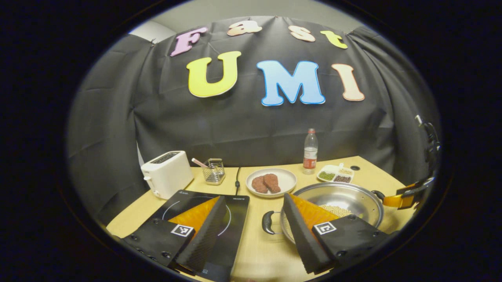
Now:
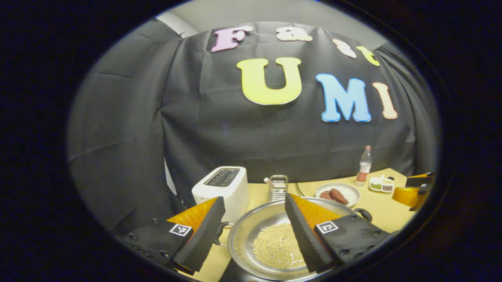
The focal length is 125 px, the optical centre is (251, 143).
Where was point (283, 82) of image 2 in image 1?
[221, 74]
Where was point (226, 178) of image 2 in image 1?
[167, 159]
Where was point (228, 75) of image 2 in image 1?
[180, 75]
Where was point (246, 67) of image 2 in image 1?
[193, 66]
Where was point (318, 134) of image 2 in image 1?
[257, 120]
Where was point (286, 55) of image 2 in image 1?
[229, 50]
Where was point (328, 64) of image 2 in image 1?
[275, 51]
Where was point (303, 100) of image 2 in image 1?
[243, 89]
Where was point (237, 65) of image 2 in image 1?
[187, 66]
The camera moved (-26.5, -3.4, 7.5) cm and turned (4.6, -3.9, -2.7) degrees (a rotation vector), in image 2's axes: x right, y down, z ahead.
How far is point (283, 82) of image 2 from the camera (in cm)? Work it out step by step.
Match in image 1: (221, 74)
Lens distortion: too large to triangulate
Estimated depth ≈ 57.2 cm
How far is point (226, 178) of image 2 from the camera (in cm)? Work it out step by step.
Match in image 1: (167, 159)
Lens distortion: too large to triangulate
Estimated depth ≈ 39.1 cm
